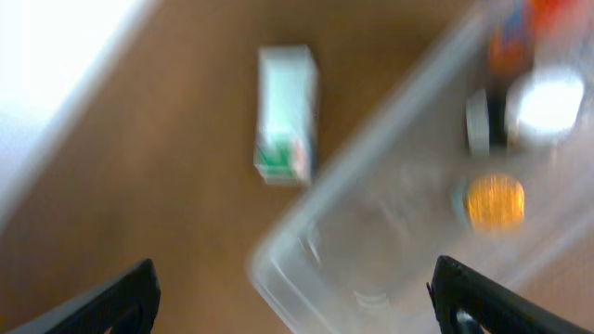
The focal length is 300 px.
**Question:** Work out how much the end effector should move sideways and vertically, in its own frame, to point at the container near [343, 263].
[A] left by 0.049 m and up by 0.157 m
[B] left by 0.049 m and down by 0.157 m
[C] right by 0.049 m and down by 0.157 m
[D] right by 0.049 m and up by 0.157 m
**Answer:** C

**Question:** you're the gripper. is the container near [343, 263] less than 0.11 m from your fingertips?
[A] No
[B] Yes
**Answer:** A

